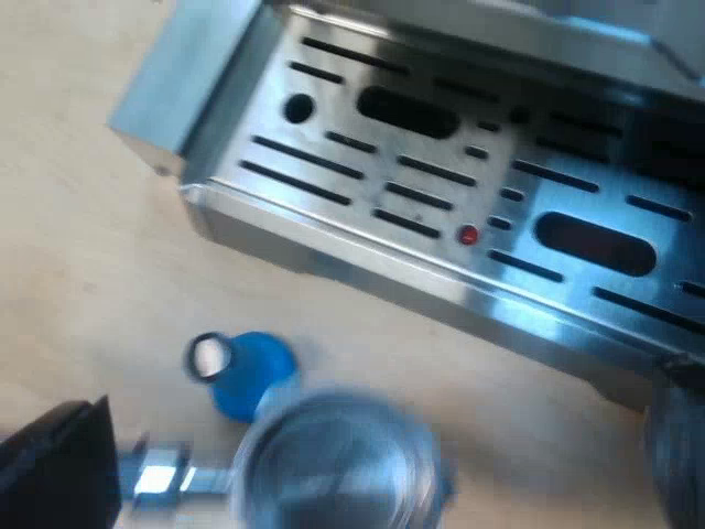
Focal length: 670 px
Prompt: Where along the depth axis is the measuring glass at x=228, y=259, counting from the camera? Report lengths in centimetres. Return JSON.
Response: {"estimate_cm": null}

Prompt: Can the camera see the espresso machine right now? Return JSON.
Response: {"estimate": true}

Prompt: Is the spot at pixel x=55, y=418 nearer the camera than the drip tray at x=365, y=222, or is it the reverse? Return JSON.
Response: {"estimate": "spot at pixel x=55, y=418"}

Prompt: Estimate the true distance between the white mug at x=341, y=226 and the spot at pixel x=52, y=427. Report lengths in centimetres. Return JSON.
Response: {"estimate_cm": null}

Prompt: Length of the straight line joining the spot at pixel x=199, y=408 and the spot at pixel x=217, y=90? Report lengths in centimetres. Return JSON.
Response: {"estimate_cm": 18.0}

